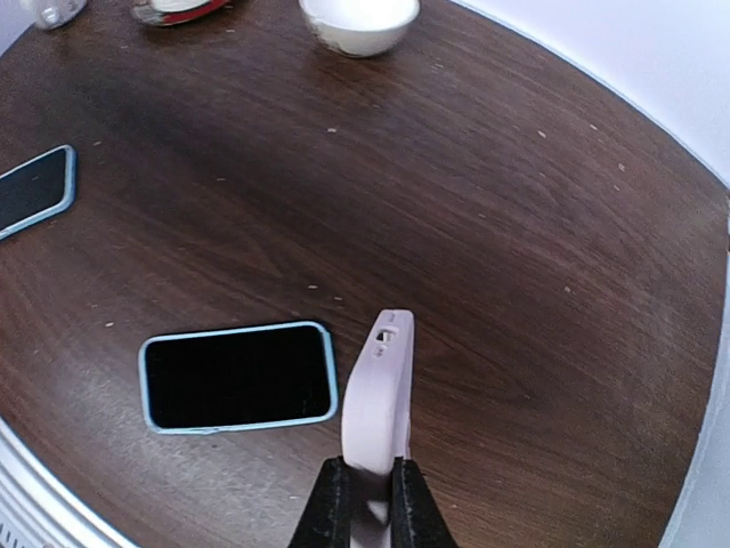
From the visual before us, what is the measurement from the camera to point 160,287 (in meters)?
0.291

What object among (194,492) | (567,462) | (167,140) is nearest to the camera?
(194,492)

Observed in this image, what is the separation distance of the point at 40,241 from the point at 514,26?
63.0cm

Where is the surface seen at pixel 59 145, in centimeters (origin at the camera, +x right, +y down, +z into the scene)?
(-34.3, -13.8, 31.6)

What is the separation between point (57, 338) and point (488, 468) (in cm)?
39.1

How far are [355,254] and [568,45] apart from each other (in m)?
0.427

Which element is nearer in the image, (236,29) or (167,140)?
(167,140)

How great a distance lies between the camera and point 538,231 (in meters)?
0.342

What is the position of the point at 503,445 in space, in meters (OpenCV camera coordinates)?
(0.110, 0.144, 0.285)

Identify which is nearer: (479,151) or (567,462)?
(567,462)

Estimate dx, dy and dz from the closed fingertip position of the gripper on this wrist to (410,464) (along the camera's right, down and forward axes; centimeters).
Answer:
(0.8, -0.7, -0.6)

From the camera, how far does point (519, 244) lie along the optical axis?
336mm

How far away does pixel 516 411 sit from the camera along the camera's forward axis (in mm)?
294

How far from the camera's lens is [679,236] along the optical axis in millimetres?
368

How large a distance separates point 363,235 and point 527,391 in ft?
0.631

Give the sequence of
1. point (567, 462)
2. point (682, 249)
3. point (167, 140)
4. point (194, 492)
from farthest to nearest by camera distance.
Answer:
point (682, 249) → point (167, 140) → point (567, 462) → point (194, 492)

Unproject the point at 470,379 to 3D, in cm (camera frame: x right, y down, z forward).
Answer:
(8.0, 8.8, 29.8)

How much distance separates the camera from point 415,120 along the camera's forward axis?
36.2 centimetres

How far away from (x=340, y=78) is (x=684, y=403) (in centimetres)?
51.4

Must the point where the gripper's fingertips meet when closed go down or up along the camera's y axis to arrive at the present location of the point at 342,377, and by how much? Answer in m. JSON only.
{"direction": "down", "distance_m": 0.027}

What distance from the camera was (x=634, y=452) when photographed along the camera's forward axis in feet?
0.957

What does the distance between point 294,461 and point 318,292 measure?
0.440ft

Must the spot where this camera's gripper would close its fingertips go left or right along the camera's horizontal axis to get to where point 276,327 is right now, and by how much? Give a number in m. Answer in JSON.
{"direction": "left", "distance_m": 0.072}

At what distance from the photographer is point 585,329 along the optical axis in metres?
0.321

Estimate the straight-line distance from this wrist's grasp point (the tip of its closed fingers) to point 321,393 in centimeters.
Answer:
18.9

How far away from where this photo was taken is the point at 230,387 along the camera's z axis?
0.268 metres

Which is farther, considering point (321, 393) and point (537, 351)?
point (537, 351)
